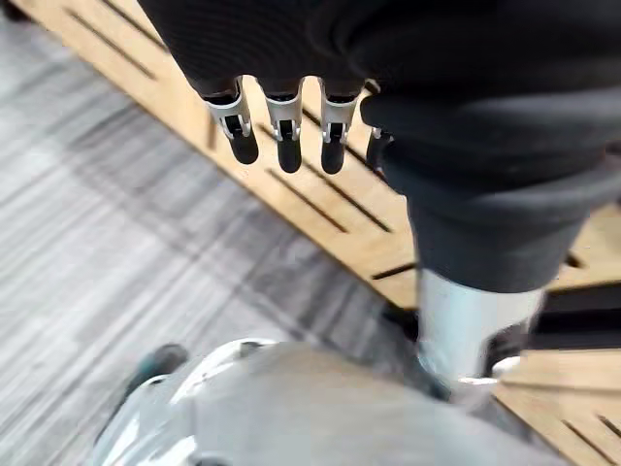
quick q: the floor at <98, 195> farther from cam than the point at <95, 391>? yes
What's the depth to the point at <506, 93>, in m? I'd say 0.048 meters.
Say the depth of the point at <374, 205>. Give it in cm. 56.0 centimeters.
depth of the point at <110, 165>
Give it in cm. The camera is 64.1 centimeters from the point at <110, 165>.
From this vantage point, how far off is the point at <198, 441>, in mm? About 182 millimeters from the camera.
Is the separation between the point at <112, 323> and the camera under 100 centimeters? yes
